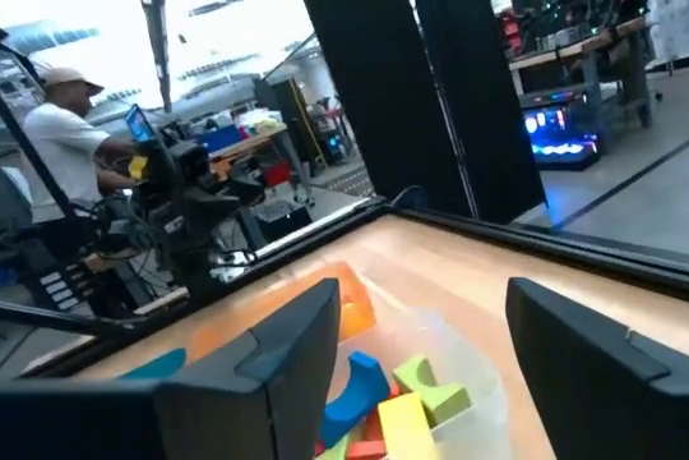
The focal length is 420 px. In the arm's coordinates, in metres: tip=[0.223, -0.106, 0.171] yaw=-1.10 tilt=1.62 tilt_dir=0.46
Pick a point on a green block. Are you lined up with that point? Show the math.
Green block: pixel (444, 398)
Going straight down, the gripper lands: below the picture
Offset right in the picture ≈ -0.023 m
Offset up in the picture ≈ 0.142 m
Picture right, in the arm's axes = (cos(yaw), sin(yaw)) = (cos(-1.10), sin(-1.10)) = (0.454, -0.891)
Picture up, in the arm's axes = (-sin(yaw), cos(yaw)) = (0.891, 0.454)
Move = offset right * picture right + offset up * picture up = -0.023 * (0.454, -0.891) + 0.142 * (0.891, 0.454) = (0.116, 0.085) m
Goal = tip + move = (0.223, -0.106) + (0.116, 0.085) = (0.339, -0.021) m
Length of the move = sqrt(0.116^2 + 0.085^2) = 0.144 m
Lined up (within 0.02 m)? 0.144 >= 0.02, so no
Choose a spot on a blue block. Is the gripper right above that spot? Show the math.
Blue block: pixel (365, 394)
Going straight down, the gripper lands: below the picture
Offset right in the picture ≈ -0.080 m
Offset up in the picture ≈ 0.158 m
Picture right, in the arm's axes = (cos(yaw), sin(yaw)) = (cos(-1.10), sin(-1.10)) = (0.454, -0.891)
Picture up, in the arm's axes = (-sin(yaw), cos(yaw)) = (0.891, 0.454)
Move = offset right * picture right + offset up * picture up = -0.080 * (0.454, -0.891) + 0.158 * (0.891, 0.454) = (0.104, 0.143) m
Goal = tip + move = (0.223, -0.106) + (0.104, 0.143) = (0.327, 0.037) m
Length of the move = sqrt(0.104^2 + 0.143^2) = 0.177 m
Lined up (within 0.02 m)? 0.177 >= 0.02, so no
